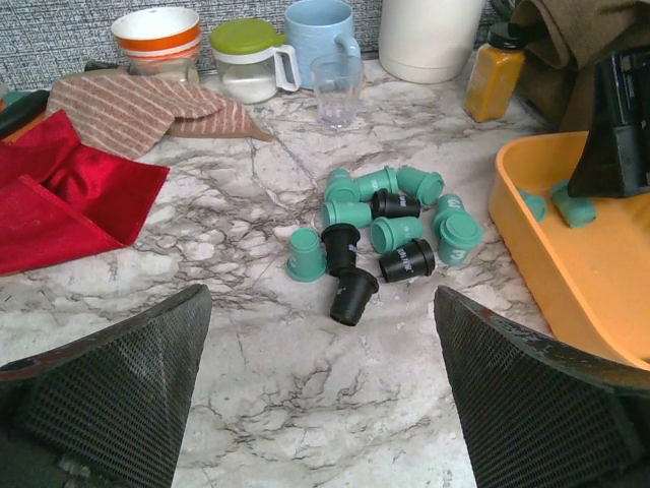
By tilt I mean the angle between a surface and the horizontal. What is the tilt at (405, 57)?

87 degrees

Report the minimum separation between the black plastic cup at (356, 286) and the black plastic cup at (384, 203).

7.5 cm

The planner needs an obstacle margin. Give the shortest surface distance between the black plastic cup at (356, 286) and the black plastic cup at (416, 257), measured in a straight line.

1.5 cm

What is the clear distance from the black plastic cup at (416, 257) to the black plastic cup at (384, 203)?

4.1 cm

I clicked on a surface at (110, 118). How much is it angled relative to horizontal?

49 degrees

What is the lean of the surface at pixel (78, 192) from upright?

68 degrees

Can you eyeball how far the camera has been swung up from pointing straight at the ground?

39 degrees

